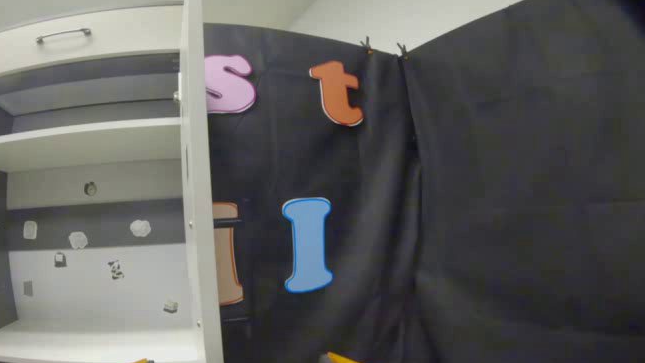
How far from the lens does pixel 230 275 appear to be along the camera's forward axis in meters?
0.817

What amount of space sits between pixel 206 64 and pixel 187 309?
31.80 inches

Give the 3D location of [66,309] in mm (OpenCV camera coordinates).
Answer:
(-598, 338, 523)

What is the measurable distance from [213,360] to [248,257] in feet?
2.157

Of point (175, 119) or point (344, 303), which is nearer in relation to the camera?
point (175, 119)

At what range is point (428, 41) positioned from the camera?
1.211 metres

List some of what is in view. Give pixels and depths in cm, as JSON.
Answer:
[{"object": "open cabinet", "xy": [69, 162], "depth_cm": 54.8}]

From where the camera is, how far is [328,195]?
3.287ft

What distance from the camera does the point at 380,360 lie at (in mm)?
1031

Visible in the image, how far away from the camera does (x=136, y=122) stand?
0.447 meters

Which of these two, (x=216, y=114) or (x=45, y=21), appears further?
(x=216, y=114)

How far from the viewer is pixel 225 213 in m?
0.836

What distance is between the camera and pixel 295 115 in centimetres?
99.4

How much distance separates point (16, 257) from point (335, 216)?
920mm

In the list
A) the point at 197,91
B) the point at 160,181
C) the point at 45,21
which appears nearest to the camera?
the point at 197,91

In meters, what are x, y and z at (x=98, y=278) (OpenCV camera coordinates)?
(-0.523, 0.254, 0.589)

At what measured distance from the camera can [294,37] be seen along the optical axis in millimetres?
1093

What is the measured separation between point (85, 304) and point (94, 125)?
1.666 feet
